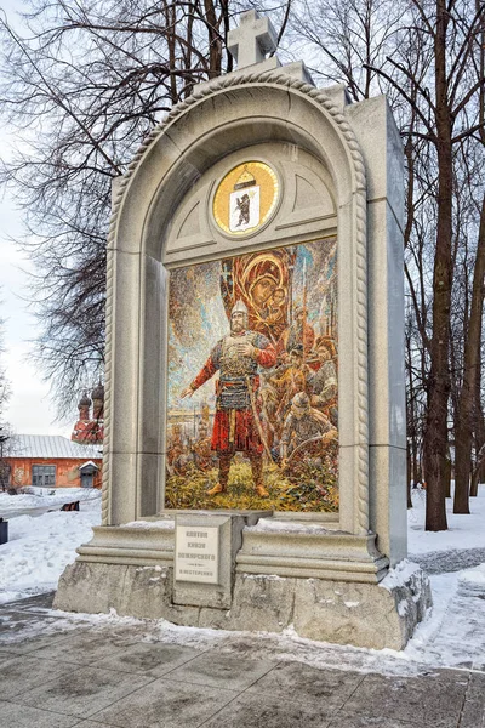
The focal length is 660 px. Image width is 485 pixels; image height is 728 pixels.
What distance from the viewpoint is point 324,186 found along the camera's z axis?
7.22 m

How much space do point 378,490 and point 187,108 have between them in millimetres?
4838

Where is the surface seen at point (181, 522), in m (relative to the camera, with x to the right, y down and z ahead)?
(-0.60, 1.56, 6.53)

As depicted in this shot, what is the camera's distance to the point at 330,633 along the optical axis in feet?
18.5

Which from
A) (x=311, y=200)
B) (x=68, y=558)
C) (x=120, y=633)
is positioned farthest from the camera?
(x=68, y=558)

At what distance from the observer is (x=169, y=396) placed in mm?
7914

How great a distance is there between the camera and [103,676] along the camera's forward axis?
479 cm

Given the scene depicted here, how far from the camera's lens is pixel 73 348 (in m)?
16.6

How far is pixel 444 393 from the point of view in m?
14.6

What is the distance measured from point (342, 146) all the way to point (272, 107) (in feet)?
3.61

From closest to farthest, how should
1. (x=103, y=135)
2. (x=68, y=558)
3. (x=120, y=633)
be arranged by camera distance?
(x=120, y=633), (x=68, y=558), (x=103, y=135)

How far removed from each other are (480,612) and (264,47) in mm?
6794

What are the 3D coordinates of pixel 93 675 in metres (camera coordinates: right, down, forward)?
(-1.08, 2.26, 4.82)

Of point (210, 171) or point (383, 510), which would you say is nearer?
point (383, 510)

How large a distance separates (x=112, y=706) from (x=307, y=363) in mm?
3858

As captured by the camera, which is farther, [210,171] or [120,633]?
[210,171]

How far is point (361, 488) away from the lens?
6172mm

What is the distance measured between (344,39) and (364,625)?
15.5 metres

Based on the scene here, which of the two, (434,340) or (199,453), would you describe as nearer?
(199,453)

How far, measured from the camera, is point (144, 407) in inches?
304

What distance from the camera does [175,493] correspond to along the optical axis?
25.3 feet

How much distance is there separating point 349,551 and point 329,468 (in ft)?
3.28

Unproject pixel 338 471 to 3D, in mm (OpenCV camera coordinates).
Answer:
(948, 1056, 6523)
